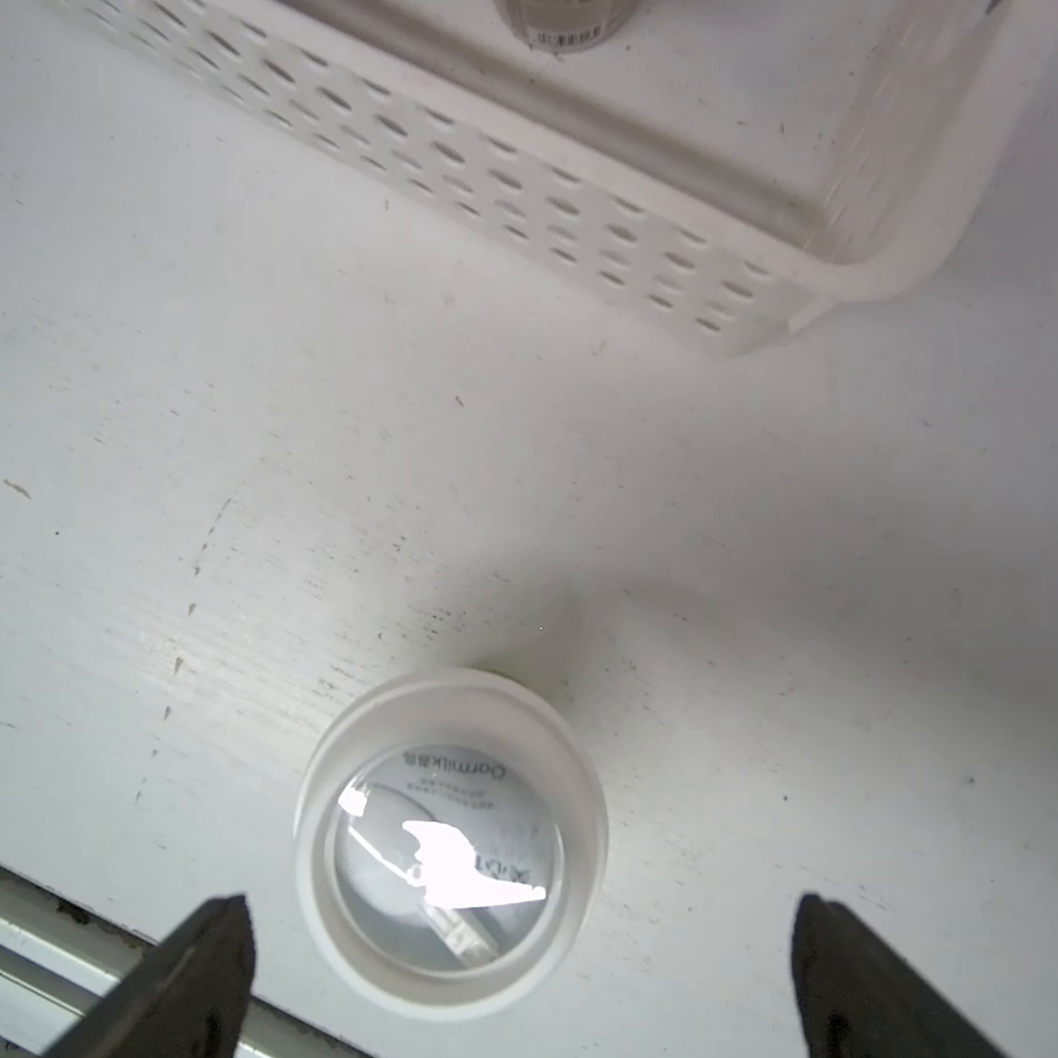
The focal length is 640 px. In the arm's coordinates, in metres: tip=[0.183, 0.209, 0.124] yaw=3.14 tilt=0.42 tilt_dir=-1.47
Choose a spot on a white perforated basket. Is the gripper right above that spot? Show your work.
White perforated basket: at (736, 228)
Where the gripper would land: (523, 808)
Offset right in the image ≈ 0.040 m
Offset up in the image ≈ 0.110 m
Image right, in the arm's axes = (cos(yaw), sin(yaw)) = (cos(3.14), sin(3.14)) = (-1.000, 0.002)
Image up, in the arm's axes = (-sin(yaw), cos(yaw)) = (-0.002, -1.000)
Move = offset right · image right + offset up · image up = 0.040 · (-1.000, 0.002) + 0.110 · (-0.002, -1.000) = (-0.040, -0.110) m
New position = tip + move = (0.183, 0.209) + (-0.040, -0.110) = (0.143, 0.099) m
Distance to move = √((-0.040)² + (-0.110)²) = 0.117 m
Lined up (within 0.02 m)? 0.117 ≥ 0.02, so no
